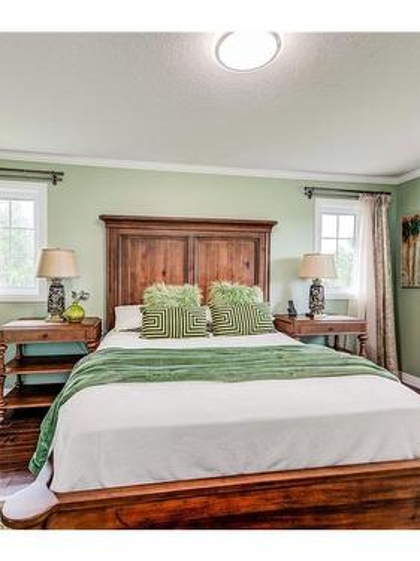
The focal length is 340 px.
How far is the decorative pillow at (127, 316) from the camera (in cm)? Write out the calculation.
Endpoints: (114, 318), (142, 318)
True span ~ 27.0 cm
Apparent span = 142 - 114 = 28 px
Distance from the camera = focal length * true span / apparent span = 340 * 27.0 / 28 = 327.9 cm
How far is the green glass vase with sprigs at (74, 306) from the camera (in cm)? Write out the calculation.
Endpoints: (81, 290), (74, 322)
True span ~ 31.7 cm
Apparent span = sqrt((81 - 74)**2 + (322 - 290)**2) = 33 px
Distance from the camera = focal length * true span / apparent span = 340 * 31.7 / 33 = 326.6 cm
